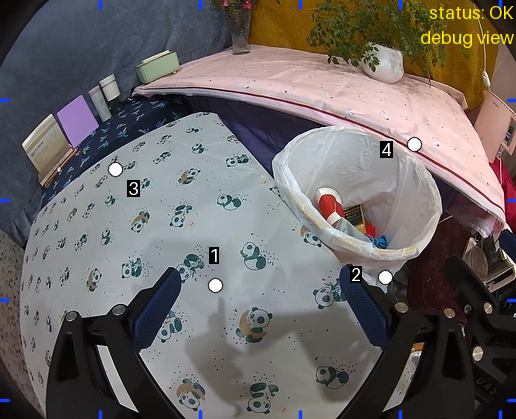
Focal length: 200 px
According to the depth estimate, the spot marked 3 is thirty-four centimetres from the camera.
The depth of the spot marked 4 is twenty-six centimetres.
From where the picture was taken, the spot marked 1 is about nineteen centimetres away.
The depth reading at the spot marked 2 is twenty-two centimetres.
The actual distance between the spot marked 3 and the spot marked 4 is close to fifty-eight centimetres.
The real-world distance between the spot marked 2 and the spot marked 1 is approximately twenty-two centimetres.
